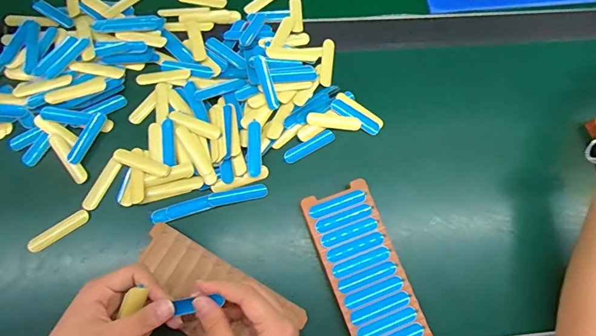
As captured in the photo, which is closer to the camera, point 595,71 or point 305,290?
point 305,290

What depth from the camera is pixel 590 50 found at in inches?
19.63

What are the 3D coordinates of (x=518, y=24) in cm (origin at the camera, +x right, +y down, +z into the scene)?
(28.8, -18.7, 50.2)

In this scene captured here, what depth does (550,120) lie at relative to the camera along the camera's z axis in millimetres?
478

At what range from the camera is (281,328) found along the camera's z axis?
287mm

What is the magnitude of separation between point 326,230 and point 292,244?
0.136 feet

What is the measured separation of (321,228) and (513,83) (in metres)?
0.315

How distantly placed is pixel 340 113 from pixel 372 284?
0.627 ft

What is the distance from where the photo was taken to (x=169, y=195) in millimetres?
410

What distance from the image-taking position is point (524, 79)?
1.601ft

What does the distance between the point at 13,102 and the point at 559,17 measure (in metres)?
0.676

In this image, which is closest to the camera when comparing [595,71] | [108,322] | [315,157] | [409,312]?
[108,322]

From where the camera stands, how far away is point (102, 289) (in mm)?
307

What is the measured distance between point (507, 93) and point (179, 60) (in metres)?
0.406

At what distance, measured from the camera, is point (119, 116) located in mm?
435

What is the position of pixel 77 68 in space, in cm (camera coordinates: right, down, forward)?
(-25.0, -11.2, 43.5)

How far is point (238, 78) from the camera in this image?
17.45 inches

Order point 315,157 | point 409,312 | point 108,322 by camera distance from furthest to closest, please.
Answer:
point 315,157, point 409,312, point 108,322

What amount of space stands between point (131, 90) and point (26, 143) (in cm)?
12.1

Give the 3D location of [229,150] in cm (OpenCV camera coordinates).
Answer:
(-7.4, -1.9, 41.2)

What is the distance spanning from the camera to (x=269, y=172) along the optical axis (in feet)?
1.391

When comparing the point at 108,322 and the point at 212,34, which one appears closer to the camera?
the point at 108,322

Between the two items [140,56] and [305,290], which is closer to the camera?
[305,290]
